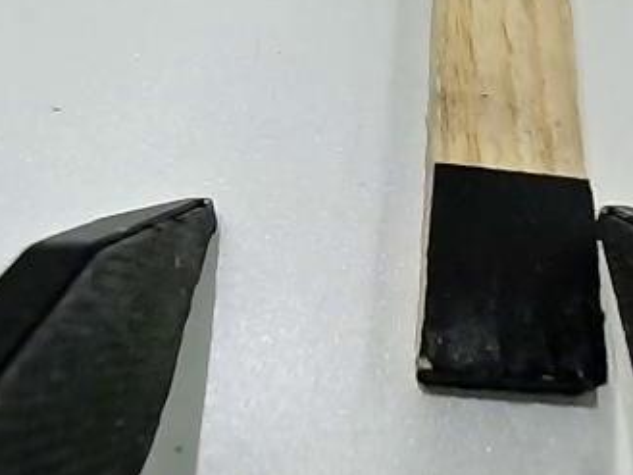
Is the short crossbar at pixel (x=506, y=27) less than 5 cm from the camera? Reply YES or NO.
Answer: NO
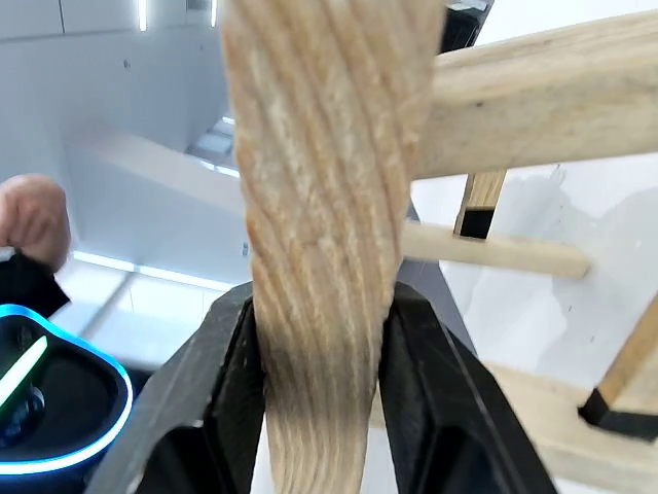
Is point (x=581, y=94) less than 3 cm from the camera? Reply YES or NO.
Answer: NO
